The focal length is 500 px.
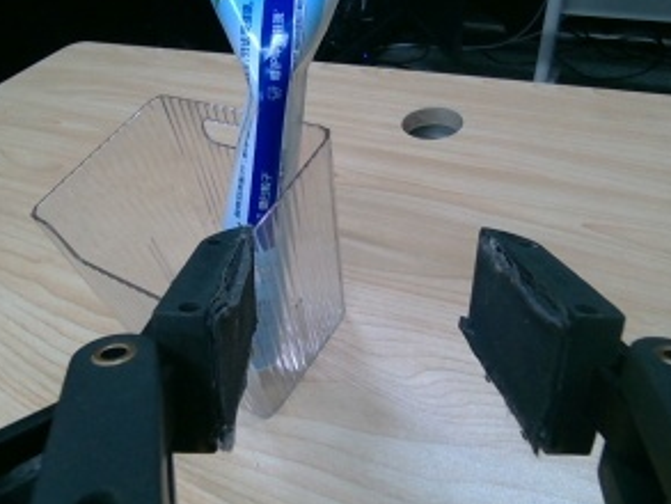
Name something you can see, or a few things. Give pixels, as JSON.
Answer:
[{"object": "clear plastic bin", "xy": [184, 221]}]

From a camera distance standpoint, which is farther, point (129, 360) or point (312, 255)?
point (312, 255)

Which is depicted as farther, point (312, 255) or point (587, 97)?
point (587, 97)

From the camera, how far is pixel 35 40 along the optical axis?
893mm

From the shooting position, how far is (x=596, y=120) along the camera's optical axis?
385 mm

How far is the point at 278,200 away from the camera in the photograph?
186 millimetres

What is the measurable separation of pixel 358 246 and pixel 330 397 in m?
0.11

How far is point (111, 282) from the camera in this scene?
0.21 meters

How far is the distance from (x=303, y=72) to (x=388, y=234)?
0.16 meters

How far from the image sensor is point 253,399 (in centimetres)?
23.4

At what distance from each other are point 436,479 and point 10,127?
1.794 ft

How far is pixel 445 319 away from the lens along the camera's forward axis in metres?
0.27

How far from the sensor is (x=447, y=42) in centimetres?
155.7

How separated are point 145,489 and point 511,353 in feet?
0.21

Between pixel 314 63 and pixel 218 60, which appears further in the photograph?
pixel 218 60

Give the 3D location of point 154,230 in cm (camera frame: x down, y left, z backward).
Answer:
(-1.2, 10.1, -27.4)

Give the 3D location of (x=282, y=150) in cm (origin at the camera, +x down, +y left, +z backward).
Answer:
(-3.8, 2.0, -18.5)

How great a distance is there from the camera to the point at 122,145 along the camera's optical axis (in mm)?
244
